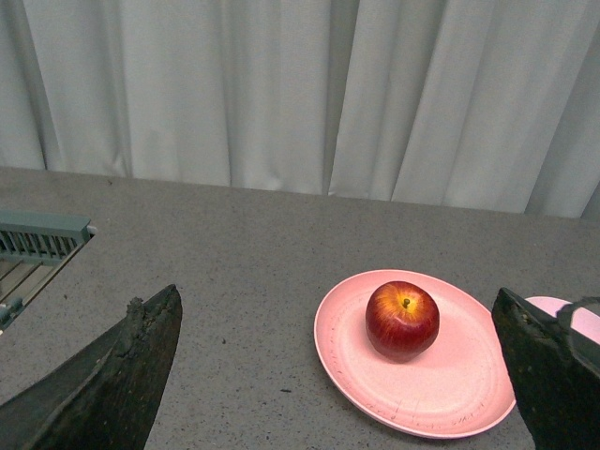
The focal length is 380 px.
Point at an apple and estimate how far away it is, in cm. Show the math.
Position in the image: (403, 313)
Edges: (402, 281), (402, 361)
Span in the image = 361 - 281 = 80 px
Actual span ~ 8.5 cm
Distance from the camera = focal length * actual span / span in the image = 380 * 8.5 / 80 = 40.4 cm
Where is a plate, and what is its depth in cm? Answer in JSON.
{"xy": [453, 391], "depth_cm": 39.2}
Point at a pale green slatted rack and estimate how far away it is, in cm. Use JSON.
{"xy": [38, 241], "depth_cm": 63.8}
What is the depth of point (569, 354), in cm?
7.3
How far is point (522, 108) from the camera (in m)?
0.630
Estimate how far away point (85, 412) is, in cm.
6.3
